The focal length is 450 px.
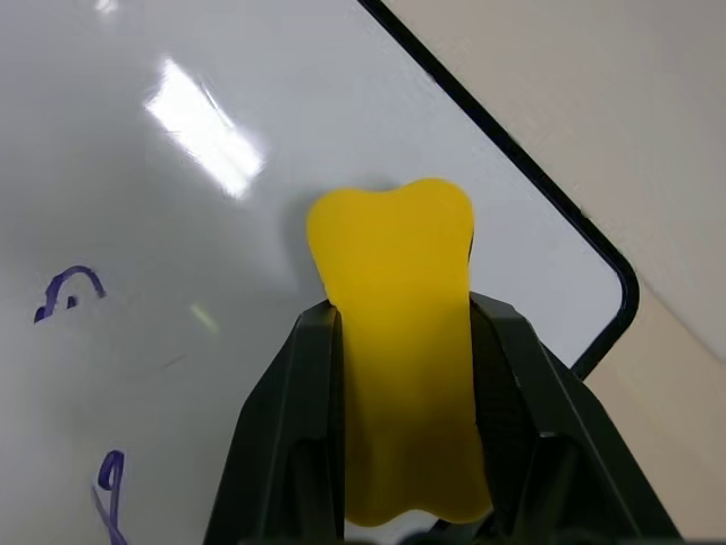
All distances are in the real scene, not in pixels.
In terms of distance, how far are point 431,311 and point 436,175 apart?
0.159ft

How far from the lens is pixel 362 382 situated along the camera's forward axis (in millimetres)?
86

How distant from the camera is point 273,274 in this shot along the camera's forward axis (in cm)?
11.5

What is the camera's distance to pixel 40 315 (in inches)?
4.30

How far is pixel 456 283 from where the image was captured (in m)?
0.092

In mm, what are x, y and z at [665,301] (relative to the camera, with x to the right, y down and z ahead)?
(91, 9, 131)

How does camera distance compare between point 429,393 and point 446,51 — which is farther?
point 446,51

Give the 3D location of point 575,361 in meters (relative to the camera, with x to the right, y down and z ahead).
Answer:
(0.061, 0.025, 0.124)

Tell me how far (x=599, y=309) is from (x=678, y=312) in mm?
28

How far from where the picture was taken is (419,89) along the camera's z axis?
4.91 inches

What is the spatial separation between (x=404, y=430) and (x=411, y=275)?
0.030 metres

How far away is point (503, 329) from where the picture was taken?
79 mm

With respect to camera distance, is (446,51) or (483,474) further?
(446,51)

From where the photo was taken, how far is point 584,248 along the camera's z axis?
12.7cm

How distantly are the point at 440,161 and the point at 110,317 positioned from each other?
0.095 m

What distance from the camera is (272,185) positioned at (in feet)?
0.386

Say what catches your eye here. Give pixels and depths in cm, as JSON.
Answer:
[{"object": "eraser", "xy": [403, 341], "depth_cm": 8.8}]
